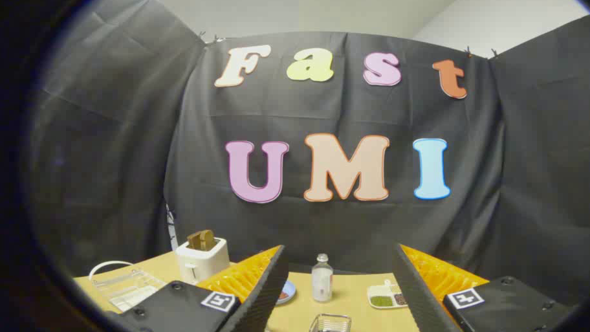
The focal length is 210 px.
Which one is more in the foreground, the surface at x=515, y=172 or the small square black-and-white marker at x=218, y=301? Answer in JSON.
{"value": "small square black-and-white marker at x=218, y=301"}
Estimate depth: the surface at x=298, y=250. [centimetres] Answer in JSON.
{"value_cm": 85}
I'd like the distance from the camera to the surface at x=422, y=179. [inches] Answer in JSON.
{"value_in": 31}
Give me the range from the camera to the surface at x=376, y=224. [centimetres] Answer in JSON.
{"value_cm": 79}
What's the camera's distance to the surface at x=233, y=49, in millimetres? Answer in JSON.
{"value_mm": 1130}
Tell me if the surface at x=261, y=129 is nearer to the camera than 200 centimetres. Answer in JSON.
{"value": true}
